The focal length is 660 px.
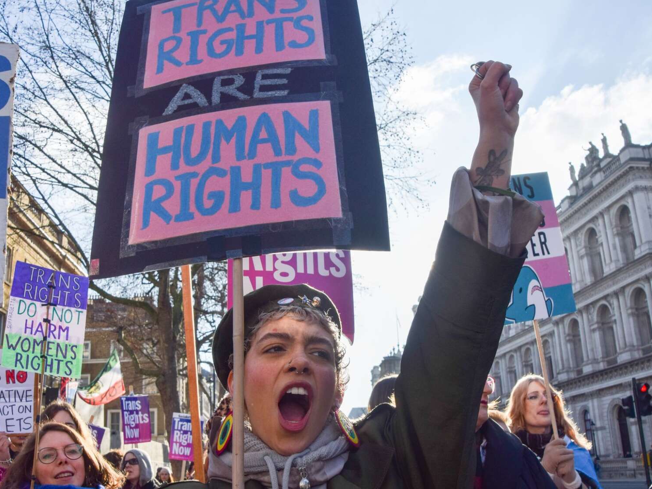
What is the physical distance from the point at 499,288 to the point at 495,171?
30cm

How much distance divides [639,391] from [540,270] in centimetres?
1340

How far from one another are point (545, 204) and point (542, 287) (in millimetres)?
734

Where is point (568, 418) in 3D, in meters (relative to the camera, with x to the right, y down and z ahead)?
(1.78, 1.29, 4.97)

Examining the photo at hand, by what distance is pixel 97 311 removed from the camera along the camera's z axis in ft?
70.2

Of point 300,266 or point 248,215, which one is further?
point 300,266

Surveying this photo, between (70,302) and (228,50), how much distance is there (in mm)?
4137

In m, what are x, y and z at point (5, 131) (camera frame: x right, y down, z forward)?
(-1.43, -0.51, 2.90)

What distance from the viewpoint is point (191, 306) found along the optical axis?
3.10 meters

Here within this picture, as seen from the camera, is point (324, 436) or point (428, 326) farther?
point (324, 436)

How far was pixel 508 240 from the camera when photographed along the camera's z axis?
4.89 ft

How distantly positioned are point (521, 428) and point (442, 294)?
3973mm

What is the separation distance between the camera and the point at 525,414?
505 cm

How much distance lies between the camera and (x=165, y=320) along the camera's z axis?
1337 cm

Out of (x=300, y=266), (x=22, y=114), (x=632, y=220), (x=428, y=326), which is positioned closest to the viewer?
(x=428, y=326)

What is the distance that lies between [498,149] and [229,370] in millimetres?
1099

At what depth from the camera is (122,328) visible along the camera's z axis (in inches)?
738

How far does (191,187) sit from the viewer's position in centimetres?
237

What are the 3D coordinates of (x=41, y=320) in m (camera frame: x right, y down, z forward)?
(-2.56, 0.68, 5.82)

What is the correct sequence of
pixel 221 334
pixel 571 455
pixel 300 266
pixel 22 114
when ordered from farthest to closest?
pixel 22 114
pixel 300 266
pixel 571 455
pixel 221 334

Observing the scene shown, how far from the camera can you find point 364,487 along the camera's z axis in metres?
1.63

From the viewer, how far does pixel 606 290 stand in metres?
47.0

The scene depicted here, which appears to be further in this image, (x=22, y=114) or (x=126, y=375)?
(x=126, y=375)
